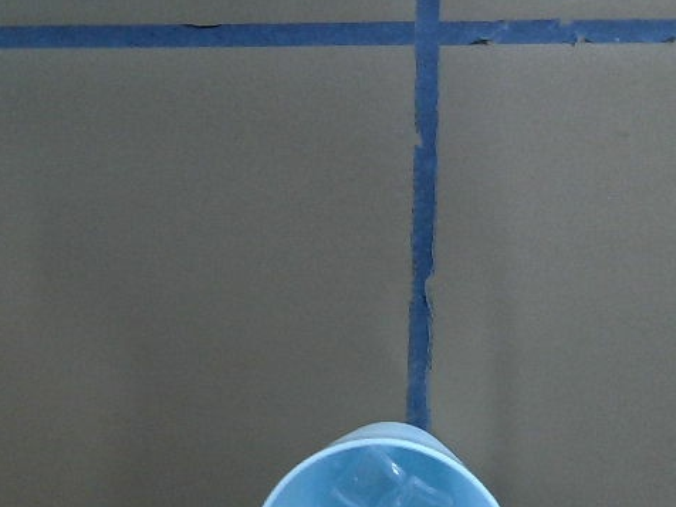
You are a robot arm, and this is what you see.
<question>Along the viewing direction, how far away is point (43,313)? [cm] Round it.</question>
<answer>Around 28 centimetres</answer>
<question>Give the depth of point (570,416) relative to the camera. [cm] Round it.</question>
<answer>Around 26 centimetres</answer>
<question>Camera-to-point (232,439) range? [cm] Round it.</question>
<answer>Around 27 centimetres</answer>
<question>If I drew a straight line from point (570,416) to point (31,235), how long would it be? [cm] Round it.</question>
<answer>Around 24 centimetres</answer>
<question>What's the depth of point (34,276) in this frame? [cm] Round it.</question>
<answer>Around 29 centimetres</answer>
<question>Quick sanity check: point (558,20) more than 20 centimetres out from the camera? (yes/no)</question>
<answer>Yes</answer>
